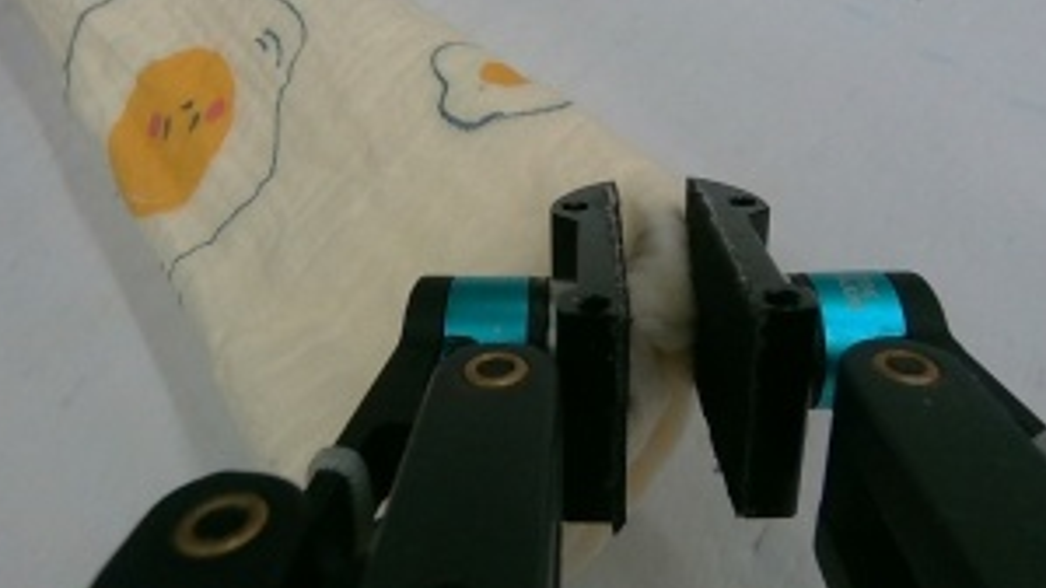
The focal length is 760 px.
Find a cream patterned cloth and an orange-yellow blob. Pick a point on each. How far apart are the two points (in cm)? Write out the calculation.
Cream patterned cloth: pixel (344, 159), depth ≈ 14.6 cm
Orange-yellow blob: pixel (169, 131), depth ≈ 17.5 cm
Difference in the image plane ≈ 5.0 cm
Depth difference = 17.5 - 14.6 = 2.9 cm
Straight-line distance = sqrt(difference in the image plane^2 + depth difference^2) = sqrt(5.0^2 + 2.9^2) = 5.8 cm
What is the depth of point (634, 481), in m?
0.119
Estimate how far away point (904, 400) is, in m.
0.064
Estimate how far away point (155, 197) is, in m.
0.169
